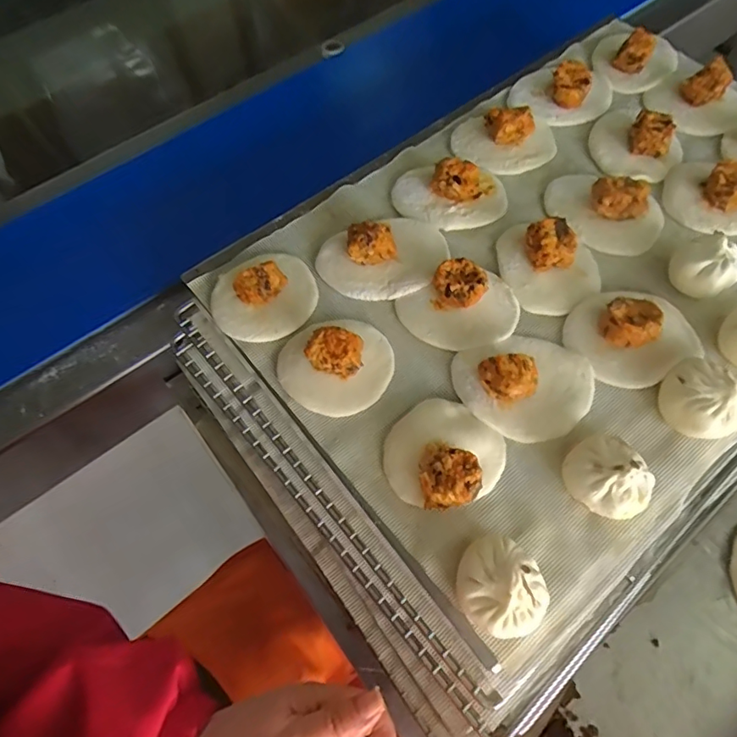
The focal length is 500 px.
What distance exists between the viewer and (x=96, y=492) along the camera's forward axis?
1.20 meters

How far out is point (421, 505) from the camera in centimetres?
36.1

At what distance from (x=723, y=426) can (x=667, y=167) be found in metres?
0.28

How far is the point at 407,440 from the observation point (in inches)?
14.81

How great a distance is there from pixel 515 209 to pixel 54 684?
0.49 meters

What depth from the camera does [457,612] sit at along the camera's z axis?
33.3 centimetres

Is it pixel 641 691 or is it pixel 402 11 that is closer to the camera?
pixel 641 691

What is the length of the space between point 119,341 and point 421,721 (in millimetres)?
426

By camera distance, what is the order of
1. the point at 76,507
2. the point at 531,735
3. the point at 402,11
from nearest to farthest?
1. the point at 531,735
2. the point at 402,11
3. the point at 76,507

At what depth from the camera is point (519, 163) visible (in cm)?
49.5

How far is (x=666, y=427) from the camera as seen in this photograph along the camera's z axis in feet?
1.26

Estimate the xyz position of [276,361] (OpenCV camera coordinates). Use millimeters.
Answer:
(-76, -6, 414)

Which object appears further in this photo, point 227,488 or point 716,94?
point 227,488

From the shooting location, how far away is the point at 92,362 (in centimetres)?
50.1

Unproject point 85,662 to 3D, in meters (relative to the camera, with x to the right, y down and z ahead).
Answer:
(-0.157, 0.164, 0.279)

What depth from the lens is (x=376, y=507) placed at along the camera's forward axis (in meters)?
0.36

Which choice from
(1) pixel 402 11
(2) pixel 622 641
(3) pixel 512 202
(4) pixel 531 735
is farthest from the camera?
(1) pixel 402 11

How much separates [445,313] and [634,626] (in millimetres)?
305

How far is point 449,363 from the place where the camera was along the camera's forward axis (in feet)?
1.34

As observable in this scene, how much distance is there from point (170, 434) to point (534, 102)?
103.9 centimetres

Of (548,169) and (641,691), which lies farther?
(548,169)

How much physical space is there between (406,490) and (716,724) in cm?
31.2

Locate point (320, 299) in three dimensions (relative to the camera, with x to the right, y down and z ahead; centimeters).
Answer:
(-4.2, -6.0, 43.7)
